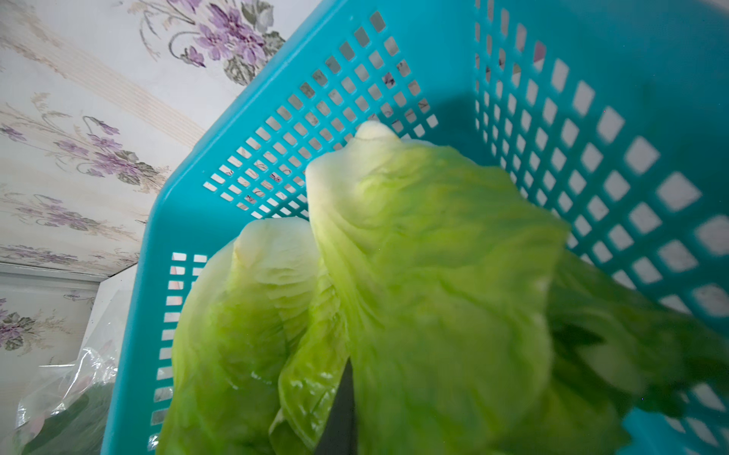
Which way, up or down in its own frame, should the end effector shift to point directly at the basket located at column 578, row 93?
For pointing at the basket located at column 578, row 93, the required vertical shift in gripper coordinates is up.
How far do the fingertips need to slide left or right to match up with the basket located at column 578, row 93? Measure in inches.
Roughly 2.5 in to the right for the basket located at column 578, row 93.
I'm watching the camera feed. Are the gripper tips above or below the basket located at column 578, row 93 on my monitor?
In the 2D image, the gripper tips are below the basket located at column 578, row 93.
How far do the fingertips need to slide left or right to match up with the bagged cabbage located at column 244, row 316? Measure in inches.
Roughly 2.3 in to the left for the bagged cabbage located at column 244, row 316.
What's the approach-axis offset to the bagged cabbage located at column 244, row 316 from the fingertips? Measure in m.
Around 0.028 m to go.
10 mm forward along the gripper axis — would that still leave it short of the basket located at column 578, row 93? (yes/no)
Yes.
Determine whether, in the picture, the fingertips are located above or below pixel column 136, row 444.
The fingertips appear above pixel column 136, row 444 in the picture.
